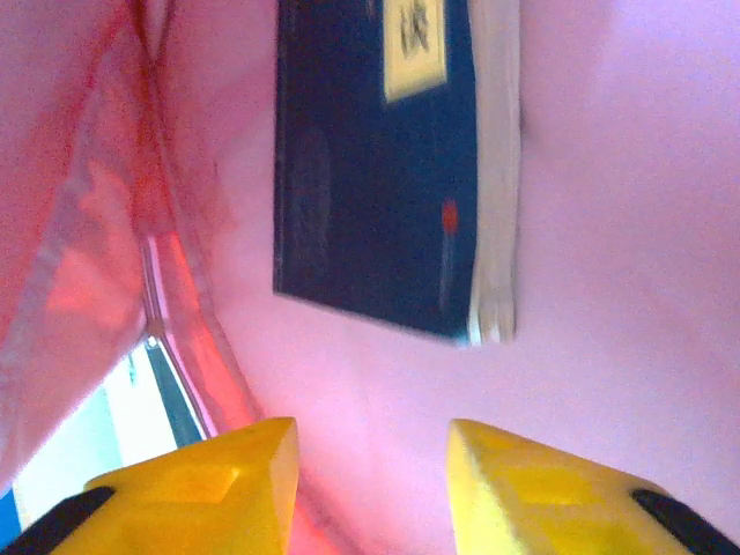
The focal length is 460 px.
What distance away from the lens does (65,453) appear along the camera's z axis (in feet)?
2.228

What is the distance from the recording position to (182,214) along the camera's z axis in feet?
0.942

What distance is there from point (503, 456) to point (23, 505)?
818mm

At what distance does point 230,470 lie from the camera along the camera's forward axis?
7.1 centimetres

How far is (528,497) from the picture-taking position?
0.240ft

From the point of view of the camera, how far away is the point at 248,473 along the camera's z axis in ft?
0.226

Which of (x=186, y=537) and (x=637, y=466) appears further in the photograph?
(x=637, y=466)

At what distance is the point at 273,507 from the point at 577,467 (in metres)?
0.049

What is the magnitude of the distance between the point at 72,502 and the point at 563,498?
7.3 centimetres

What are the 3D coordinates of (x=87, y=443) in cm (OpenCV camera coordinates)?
(-43.5, 25.7, 69.7)

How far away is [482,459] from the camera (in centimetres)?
7.3

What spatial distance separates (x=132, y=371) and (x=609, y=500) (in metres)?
0.605

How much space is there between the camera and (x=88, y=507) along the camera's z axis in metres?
0.060

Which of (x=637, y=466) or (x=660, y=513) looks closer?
(x=660, y=513)

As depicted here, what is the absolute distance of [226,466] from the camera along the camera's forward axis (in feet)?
0.235

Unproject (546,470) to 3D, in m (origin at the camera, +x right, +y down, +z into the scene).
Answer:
(0.028, 0.030, 0.071)
